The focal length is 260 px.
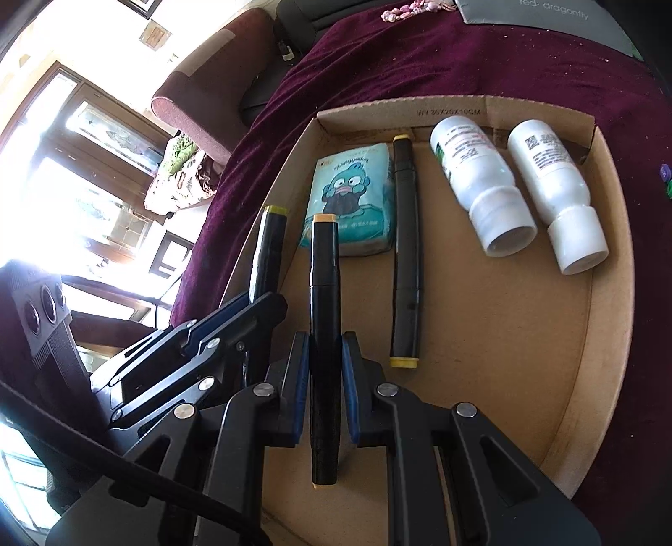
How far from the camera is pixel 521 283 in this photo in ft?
0.32

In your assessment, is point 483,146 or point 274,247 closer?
point 483,146

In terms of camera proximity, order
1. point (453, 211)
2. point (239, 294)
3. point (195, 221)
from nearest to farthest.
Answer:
point (453, 211) < point (239, 294) < point (195, 221)

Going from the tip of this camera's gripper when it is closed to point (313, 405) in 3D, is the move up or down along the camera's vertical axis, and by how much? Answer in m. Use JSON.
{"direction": "down", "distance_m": 0.023}

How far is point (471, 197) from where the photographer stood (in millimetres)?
101

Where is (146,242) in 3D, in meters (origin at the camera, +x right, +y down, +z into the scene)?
(-1.070, -0.201, 1.302)

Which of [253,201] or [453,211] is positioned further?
[253,201]

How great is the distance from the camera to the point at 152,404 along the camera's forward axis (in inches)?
3.19

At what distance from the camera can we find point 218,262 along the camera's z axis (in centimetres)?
22.5

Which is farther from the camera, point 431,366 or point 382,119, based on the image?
point 382,119

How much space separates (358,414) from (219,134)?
1260 millimetres

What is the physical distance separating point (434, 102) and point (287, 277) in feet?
0.49

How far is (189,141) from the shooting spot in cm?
156.4

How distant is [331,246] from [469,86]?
187 millimetres

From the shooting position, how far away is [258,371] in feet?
0.45

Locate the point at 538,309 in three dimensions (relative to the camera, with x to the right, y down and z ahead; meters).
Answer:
(0.100, 0.016, 0.088)

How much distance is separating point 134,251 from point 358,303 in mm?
3055

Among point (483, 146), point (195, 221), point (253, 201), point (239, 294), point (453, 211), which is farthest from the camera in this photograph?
point (195, 221)

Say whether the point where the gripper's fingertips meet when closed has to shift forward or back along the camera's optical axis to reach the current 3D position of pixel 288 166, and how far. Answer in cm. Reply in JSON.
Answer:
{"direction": "forward", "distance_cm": 3.7}

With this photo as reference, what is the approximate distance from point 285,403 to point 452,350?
78 mm

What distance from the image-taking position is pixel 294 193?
0.566 feet

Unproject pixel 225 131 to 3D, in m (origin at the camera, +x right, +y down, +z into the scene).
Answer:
(-0.455, -0.674, 1.017)

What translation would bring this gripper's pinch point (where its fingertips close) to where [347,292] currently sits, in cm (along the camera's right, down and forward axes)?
(1.3, -2.7, 1.6)

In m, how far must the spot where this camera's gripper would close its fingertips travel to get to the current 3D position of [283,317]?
0.03

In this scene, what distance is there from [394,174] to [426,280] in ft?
0.21

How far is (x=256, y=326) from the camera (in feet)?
0.41

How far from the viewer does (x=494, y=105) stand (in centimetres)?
9.6
